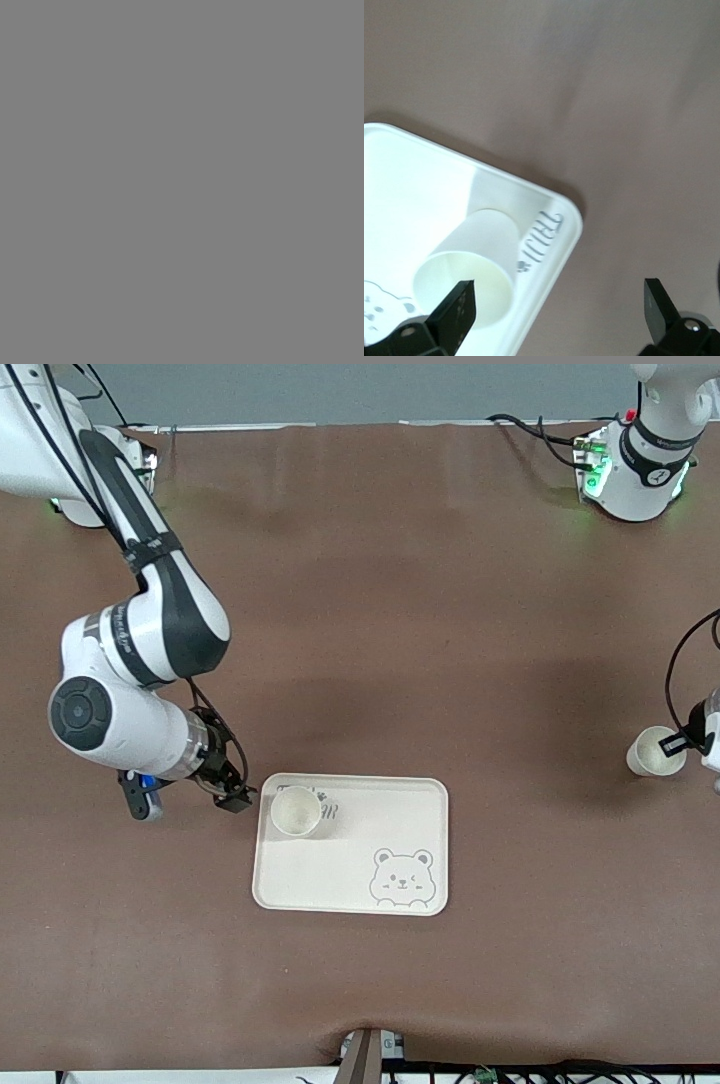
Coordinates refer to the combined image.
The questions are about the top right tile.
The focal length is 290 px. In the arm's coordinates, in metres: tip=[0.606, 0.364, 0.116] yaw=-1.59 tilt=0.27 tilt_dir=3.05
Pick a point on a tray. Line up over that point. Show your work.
Tray: pixel (384, 186)
Where the gripper would land: (567, 198)
Offset right in the picture ≈ -0.171 m
Offset up in the picture ≈ 0.012 m
Picture right, in the arm's axes = (cos(yaw), sin(yaw)) = (cos(-1.59), sin(-1.59)) = (-0.019, -1.000)
Picture up, in the arm's axes = (-sin(yaw), cos(yaw)) = (1.000, -0.019)
Move = offset right × picture right + offset up × picture up = -0.171 × (-0.019, -1.000) + 0.012 × (1.000, -0.019) = (0.015, 0.171) m
Goal = tip + move = (0.606, 0.364) + (0.015, 0.171) = (0.621, 0.535) m
Length of the move = √(0.015² + 0.171²) = 0.172 m
Lined up to begin with (within 0.02 m)? 0.172 ≥ 0.02, so no
